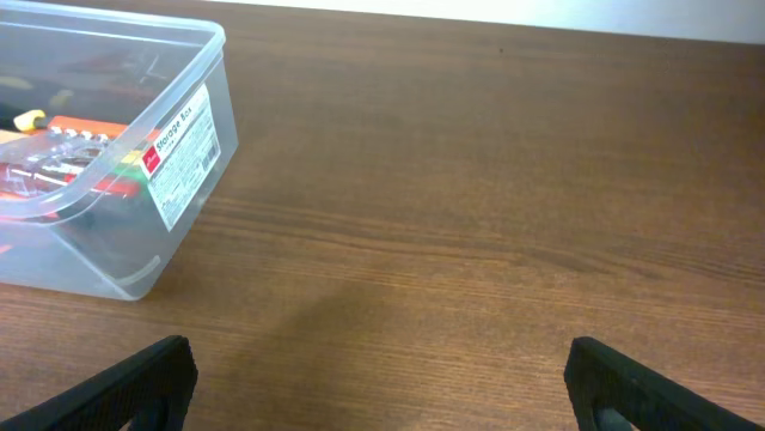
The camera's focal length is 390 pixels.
<question>Compute the distance along the gripper's forward axis from the finger tips to the container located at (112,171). Round it.</question>
<answer>10 centimeters</answer>
<question>Is the container to your left, gripper-wise?</question>
<answer>yes</answer>
